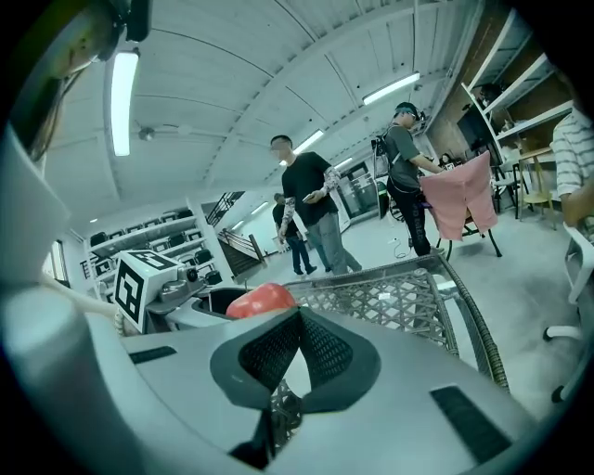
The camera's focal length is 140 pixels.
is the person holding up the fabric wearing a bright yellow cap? No, the cap is dark, not bright yellow.
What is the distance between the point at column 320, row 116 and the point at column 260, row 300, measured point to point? Roughly 3.56 m
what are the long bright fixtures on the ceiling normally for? lighting the room
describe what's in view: A wrist-camera view of a gripper by a woven basket and a shiny red object, with several people, shelves and a person holding up pink fabric in a bright workshop-like room.
